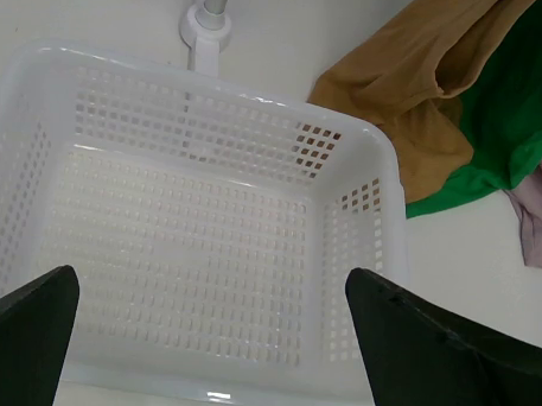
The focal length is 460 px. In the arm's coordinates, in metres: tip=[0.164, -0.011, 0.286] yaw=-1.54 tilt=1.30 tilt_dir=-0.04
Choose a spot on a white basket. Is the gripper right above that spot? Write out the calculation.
White basket: at (211, 208)
Spot straight below the gripper: (140, 373)
Gap right in the picture ≈ 0.059 m
Gap up in the picture ≈ 0.165 m
Picture right, in the arm's axes = (cos(yaw), sin(yaw)) = (cos(-1.54), sin(-1.54)) = (0.031, -1.000)
Picture up, in the arm's axes = (-sin(yaw), cos(yaw)) = (1.000, 0.031)
Move = gap right * picture right + gap up * picture up = 0.059 * (0.031, -1.000) + 0.165 * (1.000, 0.031) = (0.167, -0.054) m
Target = tip + move = (0.164, -0.011) + (0.167, -0.054) = (0.331, -0.065) m
Distance to move = sqrt(0.167^2 + (-0.054)^2) = 0.176 m
Lined up (within 0.02 m)? 0.176 >= 0.02, so no
